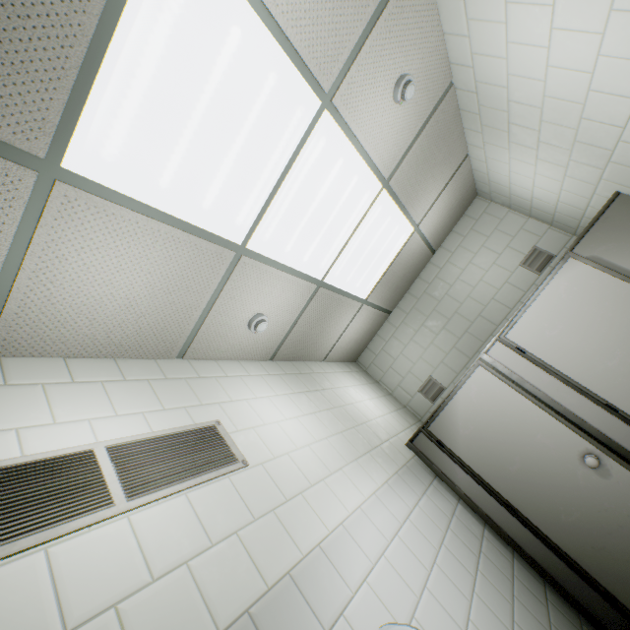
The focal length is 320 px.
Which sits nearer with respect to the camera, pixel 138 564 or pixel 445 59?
pixel 138 564

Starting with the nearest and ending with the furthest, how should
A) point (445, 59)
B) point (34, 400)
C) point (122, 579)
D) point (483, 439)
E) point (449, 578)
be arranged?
point (122, 579) < point (34, 400) < point (449, 578) < point (445, 59) < point (483, 439)

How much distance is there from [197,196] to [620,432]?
3255 mm

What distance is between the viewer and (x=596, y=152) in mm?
2244

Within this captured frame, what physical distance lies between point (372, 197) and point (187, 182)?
1.59m

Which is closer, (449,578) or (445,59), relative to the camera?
(449,578)

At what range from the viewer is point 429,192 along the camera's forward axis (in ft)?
10.6

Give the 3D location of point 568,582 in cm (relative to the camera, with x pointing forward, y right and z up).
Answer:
(232, 187, -197)

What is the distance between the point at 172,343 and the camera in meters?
2.10

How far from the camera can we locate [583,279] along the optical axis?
95.5 inches

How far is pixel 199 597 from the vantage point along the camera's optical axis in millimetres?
1100

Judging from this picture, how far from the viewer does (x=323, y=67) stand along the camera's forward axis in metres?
1.69

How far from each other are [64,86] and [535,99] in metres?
2.68

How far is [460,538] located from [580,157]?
2992 millimetres

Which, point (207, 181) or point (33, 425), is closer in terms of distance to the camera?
point (33, 425)

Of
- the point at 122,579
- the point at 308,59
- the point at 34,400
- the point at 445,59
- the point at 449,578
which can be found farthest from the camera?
the point at 445,59

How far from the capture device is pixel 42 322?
1.49m

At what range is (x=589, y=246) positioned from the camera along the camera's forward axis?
2.53 metres

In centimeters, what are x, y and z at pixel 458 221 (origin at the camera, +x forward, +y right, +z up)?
(423, 193, 125)

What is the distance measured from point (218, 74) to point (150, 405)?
1652mm

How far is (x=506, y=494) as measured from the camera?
2.59 meters

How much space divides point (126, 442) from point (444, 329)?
3751 mm

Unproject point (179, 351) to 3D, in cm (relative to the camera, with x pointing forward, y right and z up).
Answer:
(221, -95, -26)
